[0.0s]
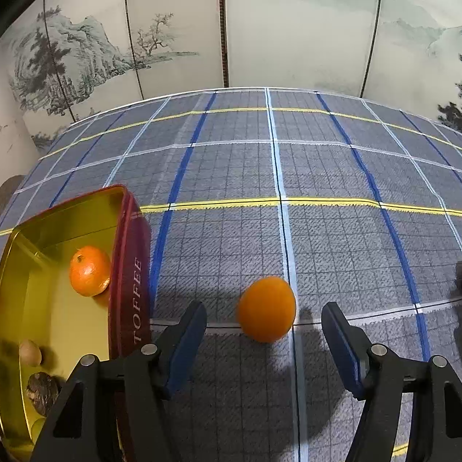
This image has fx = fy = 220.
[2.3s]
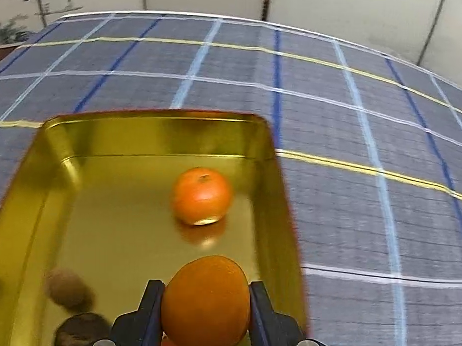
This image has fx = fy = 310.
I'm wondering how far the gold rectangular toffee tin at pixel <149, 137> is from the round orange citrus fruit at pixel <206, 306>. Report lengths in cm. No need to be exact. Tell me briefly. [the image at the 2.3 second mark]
~17 cm

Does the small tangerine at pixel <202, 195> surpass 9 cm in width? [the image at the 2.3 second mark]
no

